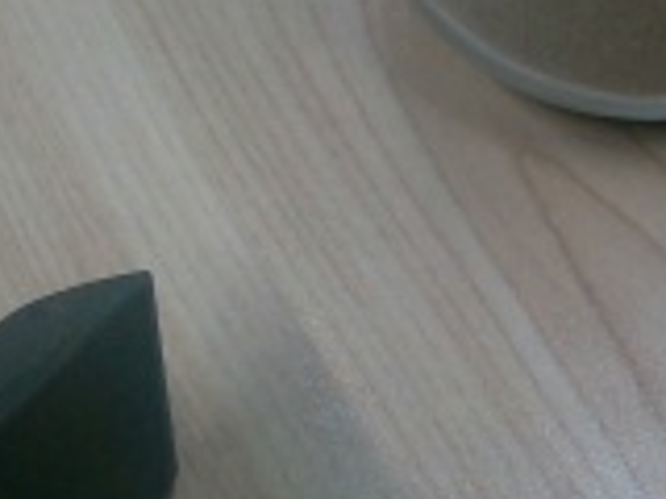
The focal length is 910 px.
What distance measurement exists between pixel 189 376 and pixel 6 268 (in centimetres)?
2.5

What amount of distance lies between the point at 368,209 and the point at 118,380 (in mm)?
38

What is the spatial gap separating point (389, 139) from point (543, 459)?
42 mm

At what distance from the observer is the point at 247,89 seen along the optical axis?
11.5 cm

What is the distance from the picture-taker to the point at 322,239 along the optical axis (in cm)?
10.3

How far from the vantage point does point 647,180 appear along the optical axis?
9.9 cm

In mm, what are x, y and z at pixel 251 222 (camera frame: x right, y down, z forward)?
(-9, -3, 106)

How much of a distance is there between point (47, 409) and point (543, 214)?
56mm

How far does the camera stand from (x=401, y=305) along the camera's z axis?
98mm

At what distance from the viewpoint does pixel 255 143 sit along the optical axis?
0.363 ft

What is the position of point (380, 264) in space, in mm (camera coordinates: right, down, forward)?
(6, 2, 101)

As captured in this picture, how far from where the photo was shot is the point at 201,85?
4.57 inches

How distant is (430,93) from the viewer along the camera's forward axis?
0.110 meters

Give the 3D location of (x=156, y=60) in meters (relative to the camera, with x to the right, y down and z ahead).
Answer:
(-0.021, -0.024, 0.119)

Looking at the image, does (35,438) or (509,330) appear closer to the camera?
(35,438)

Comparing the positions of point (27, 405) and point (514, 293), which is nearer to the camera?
point (27, 405)

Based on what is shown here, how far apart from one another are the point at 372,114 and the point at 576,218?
28 millimetres

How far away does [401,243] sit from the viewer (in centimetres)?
10.1

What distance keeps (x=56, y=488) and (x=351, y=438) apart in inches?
1.30

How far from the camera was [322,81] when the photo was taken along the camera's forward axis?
4.46 inches

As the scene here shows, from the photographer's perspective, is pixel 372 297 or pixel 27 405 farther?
pixel 372 297
